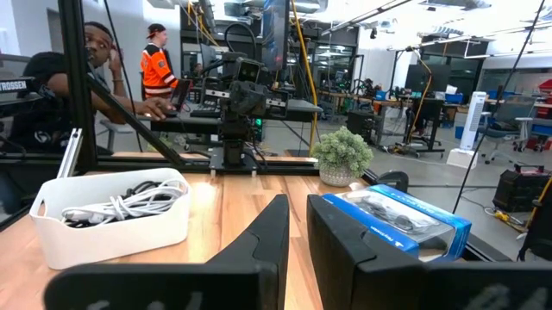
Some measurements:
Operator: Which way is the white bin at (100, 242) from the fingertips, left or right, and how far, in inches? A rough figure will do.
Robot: left: 10 in
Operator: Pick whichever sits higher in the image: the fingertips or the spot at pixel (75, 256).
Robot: the fingertips
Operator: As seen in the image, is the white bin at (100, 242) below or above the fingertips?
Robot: below
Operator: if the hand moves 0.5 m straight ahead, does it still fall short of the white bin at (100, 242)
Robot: no
